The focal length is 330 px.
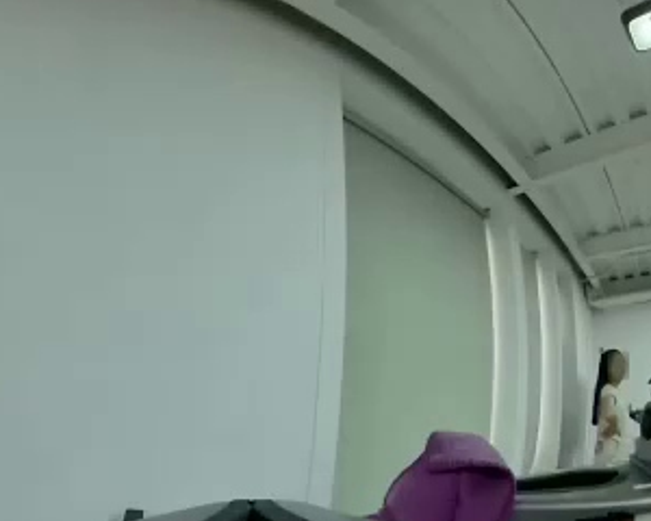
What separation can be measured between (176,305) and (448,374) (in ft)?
5.267

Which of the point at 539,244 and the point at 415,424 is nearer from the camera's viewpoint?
the point at 415,424

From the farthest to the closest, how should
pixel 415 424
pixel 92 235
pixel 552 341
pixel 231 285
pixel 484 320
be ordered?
pixel 552 341 > pixel 484 320 > pixel 415 424 > pixel 231 285 > pixel 92 235

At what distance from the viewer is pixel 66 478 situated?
0.466 meters

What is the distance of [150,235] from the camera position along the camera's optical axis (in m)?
0.785

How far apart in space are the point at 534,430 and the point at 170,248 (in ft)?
10.993

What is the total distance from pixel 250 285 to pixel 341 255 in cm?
39.9

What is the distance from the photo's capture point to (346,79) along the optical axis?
170.0 centimetres

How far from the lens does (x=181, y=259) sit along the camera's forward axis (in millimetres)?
819

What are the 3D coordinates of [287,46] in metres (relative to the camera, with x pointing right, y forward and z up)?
(-0.129, 1.404, 0.956)

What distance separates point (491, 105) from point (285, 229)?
192.1 centimetres

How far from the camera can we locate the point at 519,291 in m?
2.406

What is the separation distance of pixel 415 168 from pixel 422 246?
0.548m

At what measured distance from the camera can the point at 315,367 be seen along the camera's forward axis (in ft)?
3.284

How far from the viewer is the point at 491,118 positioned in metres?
2.265

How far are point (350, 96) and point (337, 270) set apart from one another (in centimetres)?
110.5

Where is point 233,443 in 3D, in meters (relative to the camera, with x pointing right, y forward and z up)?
(-0.234, 0.753, -0.486)

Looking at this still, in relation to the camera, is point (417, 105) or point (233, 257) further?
point (417, 105)

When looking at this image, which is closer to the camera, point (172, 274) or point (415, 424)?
point (172, 274)

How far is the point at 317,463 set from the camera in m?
0.907

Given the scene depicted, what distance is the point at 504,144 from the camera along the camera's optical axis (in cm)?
230.4

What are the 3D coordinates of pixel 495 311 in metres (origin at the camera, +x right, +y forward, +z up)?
(1.289, 2.419, -0.334)

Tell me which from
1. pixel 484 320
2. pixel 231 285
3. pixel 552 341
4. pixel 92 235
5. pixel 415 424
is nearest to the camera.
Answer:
pixel 92 235
